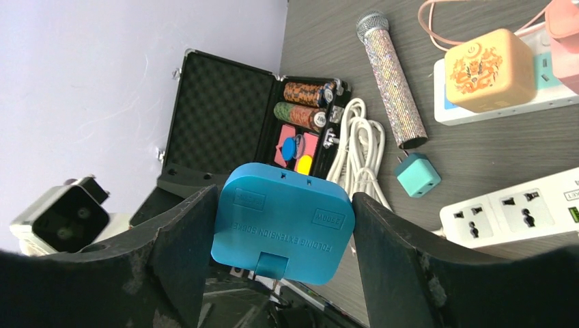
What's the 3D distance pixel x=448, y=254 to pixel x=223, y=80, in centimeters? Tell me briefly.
From pixel x=448, y=254 to pixel x=223, y=80 it is 63.8 centimeters.
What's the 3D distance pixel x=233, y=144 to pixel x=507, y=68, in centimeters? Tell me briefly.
From pixel x=233, y=144 to pixel x=507, y=68 it is 54.2 centimeters.
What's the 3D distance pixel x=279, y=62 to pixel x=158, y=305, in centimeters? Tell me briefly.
From pixel x=279, y=62 to pixel x=158, y=305 it is 78.2 centimeters.
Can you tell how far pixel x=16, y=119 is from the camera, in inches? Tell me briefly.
From the viewpoint of this photo, pixel x=16, y=119 is 20.9 inches away.
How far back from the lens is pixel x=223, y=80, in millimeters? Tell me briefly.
Pixel x=223, y=80 sits 645 millimeters from the camera.
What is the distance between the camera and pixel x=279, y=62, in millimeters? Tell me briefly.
In camera coordinates, pixel x=279, y=62 has a depth of 800 millimeters.
